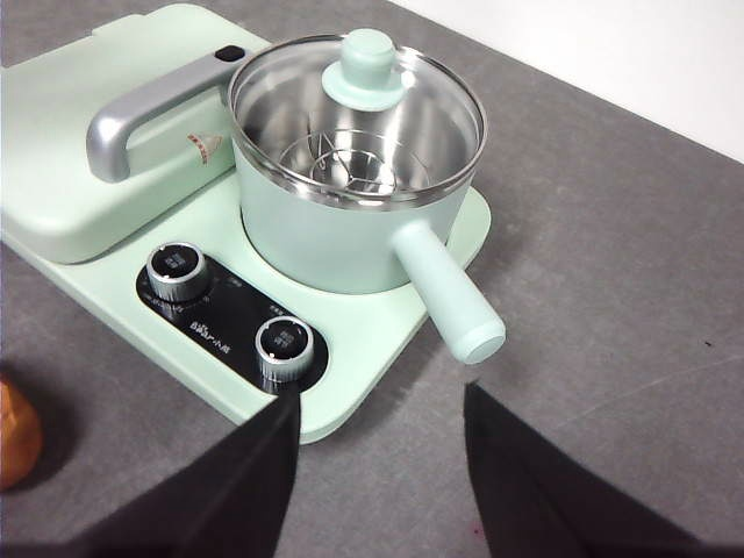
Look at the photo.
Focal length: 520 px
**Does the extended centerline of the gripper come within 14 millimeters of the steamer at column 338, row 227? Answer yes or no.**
no

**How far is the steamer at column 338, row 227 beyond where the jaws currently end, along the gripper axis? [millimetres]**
about 181 millimeters

